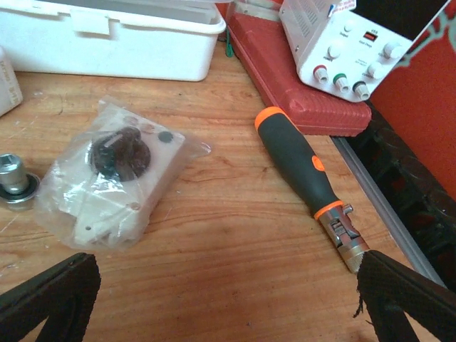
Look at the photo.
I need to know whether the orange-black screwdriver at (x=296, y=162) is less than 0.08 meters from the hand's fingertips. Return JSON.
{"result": false}
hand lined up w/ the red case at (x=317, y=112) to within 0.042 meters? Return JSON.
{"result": false}
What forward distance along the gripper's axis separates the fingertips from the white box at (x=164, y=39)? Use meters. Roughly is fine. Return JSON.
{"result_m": 0.24}
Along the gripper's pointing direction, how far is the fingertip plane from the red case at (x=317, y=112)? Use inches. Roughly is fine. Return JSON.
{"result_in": 9}
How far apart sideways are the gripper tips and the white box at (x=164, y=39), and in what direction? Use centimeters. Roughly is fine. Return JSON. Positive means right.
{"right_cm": -7}
